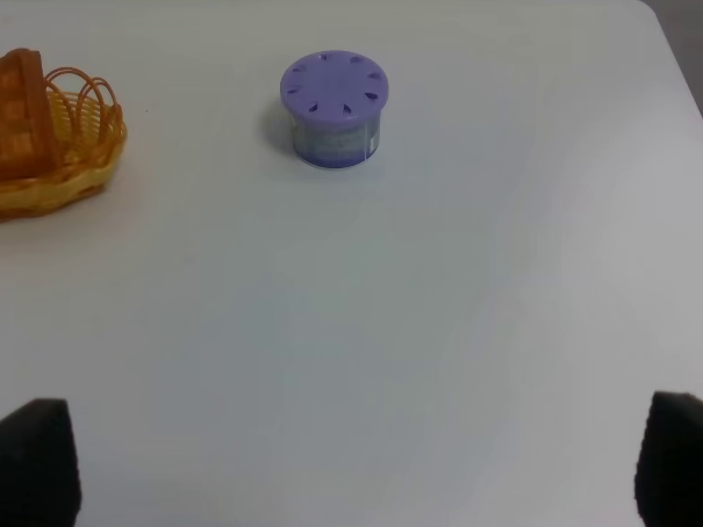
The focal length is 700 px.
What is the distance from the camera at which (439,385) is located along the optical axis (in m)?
0.407

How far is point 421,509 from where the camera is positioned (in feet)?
1.188

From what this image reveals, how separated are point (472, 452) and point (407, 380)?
0.180 ft

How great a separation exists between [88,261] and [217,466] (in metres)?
0.173

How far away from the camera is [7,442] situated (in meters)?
0.097

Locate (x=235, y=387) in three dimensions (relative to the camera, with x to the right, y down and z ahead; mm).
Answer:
(-67, 72, 405)

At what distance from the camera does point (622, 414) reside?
39.6 centimetres

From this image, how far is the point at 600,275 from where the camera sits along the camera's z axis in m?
0.458

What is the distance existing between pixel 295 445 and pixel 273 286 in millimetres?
111

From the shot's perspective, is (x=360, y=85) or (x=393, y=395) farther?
(x=360, y=85)

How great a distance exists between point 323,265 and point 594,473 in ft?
0.668

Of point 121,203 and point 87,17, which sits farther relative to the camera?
point 87,17

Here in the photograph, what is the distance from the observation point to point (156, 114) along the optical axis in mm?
555

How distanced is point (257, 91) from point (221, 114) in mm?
39

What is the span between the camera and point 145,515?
358 millimetres

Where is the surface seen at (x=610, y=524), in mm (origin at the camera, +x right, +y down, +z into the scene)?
(131, 132, 358)

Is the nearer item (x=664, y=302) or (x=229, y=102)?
(x=664, y=302)

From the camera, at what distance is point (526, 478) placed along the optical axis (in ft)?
1.222

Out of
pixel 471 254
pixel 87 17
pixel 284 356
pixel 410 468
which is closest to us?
pixel 410 468

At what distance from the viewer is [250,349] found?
0.421m

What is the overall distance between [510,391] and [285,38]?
37.5 centimetres

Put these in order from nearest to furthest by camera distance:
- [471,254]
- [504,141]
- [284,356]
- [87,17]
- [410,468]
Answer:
[410,468] < [284,356] < [471,254] < [504,141] < [87,17]

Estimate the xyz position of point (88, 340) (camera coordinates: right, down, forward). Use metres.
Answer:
(-0.159, 0.047, 0.425)
